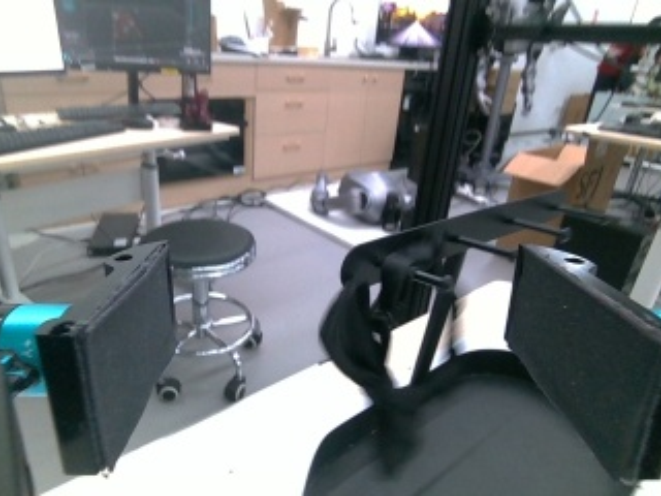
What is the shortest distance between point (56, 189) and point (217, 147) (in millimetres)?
1237

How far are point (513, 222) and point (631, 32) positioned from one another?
0.888 metres

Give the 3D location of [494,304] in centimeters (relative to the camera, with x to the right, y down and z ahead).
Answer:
(20.8, 7.3, 58.8)

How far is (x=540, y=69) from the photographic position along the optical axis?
3946 millimetres

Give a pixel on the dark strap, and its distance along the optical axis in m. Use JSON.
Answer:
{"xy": [356, 331], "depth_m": 0.225}

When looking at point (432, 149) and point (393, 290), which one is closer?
point (393, 290)

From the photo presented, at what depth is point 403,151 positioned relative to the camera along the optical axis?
12.182 feet

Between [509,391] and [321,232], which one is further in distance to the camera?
[321,232]

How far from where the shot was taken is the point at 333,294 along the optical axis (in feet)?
6.036

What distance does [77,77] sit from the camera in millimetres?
1975

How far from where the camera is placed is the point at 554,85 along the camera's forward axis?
4.177 metres

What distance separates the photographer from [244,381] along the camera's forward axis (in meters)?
1.294

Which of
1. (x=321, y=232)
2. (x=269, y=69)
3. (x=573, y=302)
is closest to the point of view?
(x=573, y=302)

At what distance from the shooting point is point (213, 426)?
0.370m

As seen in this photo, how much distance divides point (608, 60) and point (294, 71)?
3.038 meters

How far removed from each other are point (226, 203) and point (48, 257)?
1.070 m

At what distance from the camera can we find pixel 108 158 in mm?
1171

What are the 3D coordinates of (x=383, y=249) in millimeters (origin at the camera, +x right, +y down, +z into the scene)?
(26, 1, 233)
